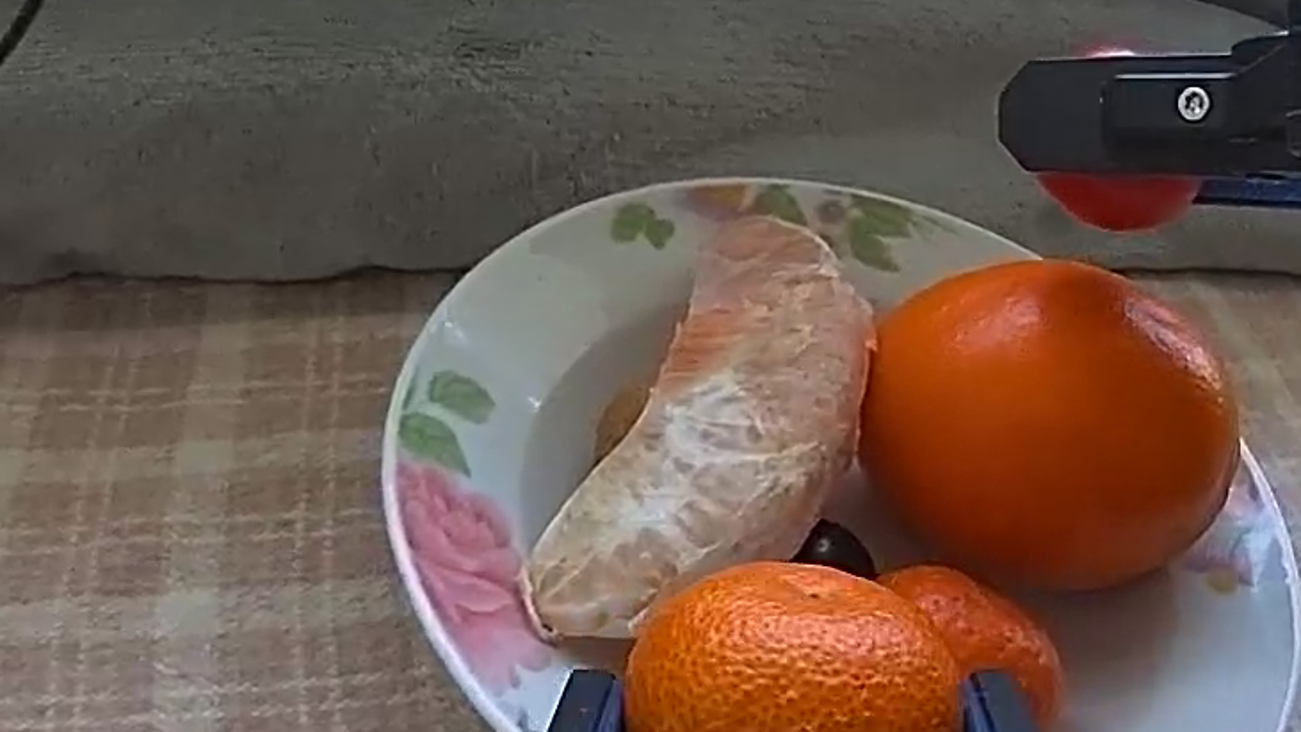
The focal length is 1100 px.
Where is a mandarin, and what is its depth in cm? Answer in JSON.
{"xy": [791, 723], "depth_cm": 10.1}
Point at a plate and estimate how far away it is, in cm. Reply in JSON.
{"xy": [483, 424], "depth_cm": 19.6}
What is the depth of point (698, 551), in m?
0.17
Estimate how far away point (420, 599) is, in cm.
15.6
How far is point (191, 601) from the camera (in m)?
0.18
